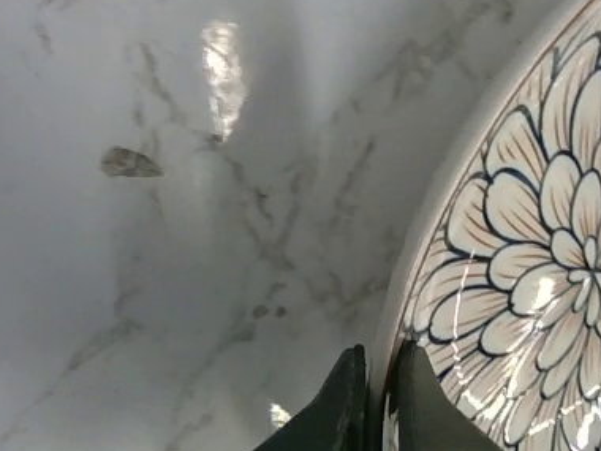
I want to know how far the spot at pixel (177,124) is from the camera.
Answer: Looks like 124 mm.
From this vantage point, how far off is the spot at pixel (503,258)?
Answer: 165 mm from the camera.
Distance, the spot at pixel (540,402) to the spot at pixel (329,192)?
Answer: Somewhere around 111 mm.
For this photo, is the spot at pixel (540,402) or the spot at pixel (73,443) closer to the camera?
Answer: Closer: the spot at pixel (73,443)
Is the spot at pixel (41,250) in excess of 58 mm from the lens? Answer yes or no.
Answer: yes
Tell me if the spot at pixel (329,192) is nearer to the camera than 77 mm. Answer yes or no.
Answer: no
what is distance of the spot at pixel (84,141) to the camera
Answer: It's 118 mm away.
